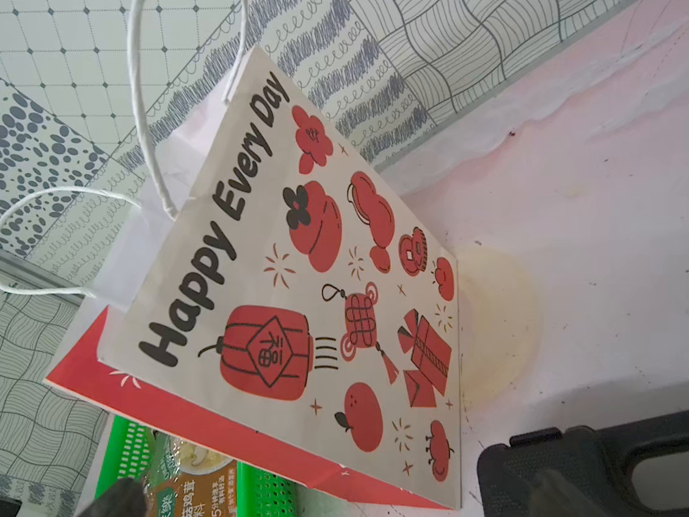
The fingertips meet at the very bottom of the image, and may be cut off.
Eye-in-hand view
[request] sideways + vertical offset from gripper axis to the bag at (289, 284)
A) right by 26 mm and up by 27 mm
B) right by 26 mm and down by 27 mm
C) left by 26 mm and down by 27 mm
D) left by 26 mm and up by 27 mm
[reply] C
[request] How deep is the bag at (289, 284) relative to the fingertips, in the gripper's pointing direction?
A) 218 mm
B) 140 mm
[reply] B
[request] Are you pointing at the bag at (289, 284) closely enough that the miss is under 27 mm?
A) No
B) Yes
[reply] A
